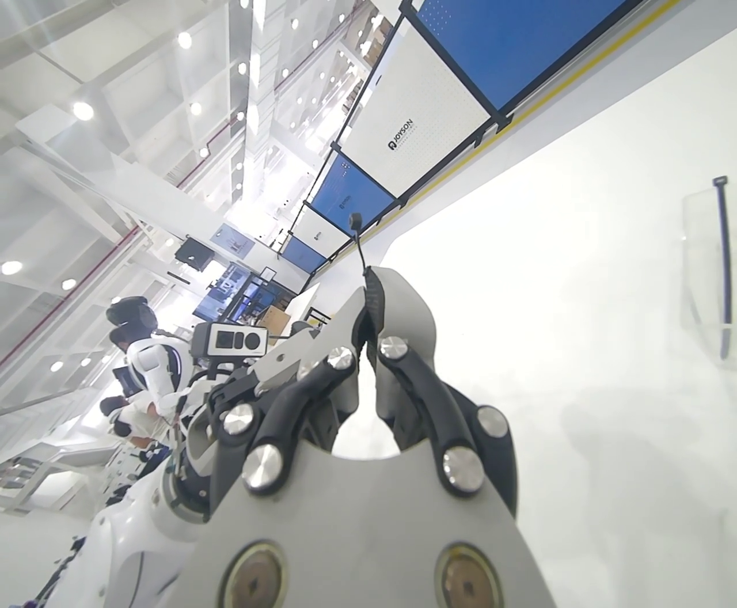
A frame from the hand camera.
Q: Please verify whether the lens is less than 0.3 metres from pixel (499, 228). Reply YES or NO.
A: NO
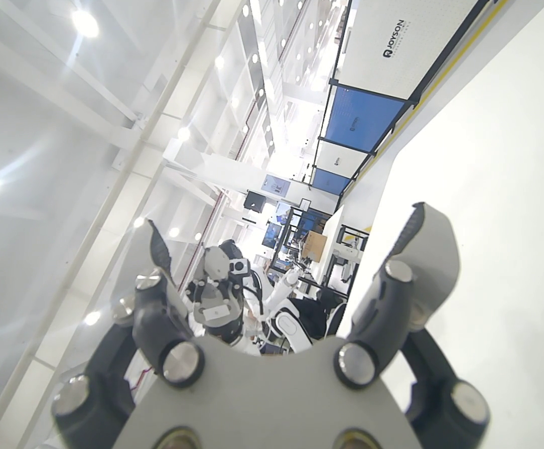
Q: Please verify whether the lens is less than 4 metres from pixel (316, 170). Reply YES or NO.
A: NO
